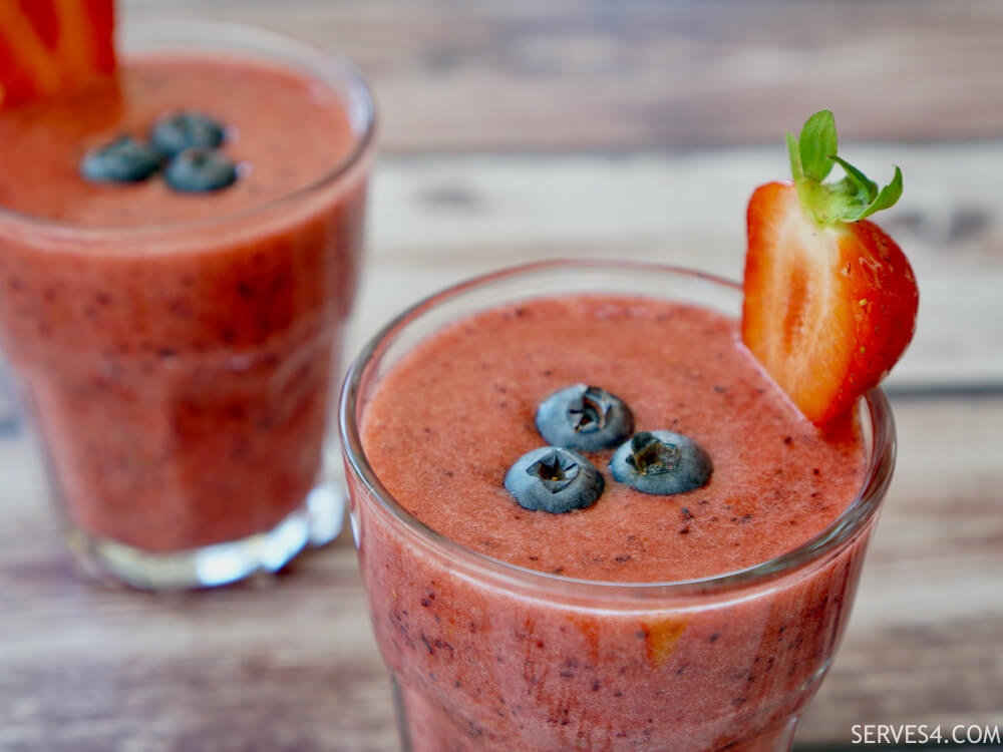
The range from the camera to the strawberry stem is 30.3 cm.
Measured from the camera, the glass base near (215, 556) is 43.3 cm away.
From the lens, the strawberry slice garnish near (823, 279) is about 30.6 cm away.
